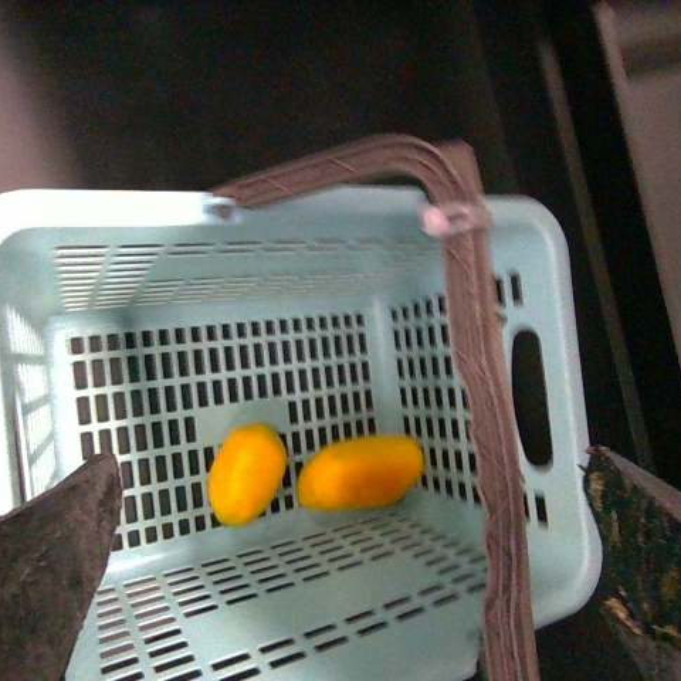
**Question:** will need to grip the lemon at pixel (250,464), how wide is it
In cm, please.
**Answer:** 5.6 cm

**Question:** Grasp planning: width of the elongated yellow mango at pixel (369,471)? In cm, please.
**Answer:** 6.0 cm

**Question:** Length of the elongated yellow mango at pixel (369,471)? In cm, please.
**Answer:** 11.1 cm

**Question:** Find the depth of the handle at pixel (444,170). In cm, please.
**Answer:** 23.1 cm

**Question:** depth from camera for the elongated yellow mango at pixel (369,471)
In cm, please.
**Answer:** 48.6 cm

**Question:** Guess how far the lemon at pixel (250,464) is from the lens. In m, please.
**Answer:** 0.440 m

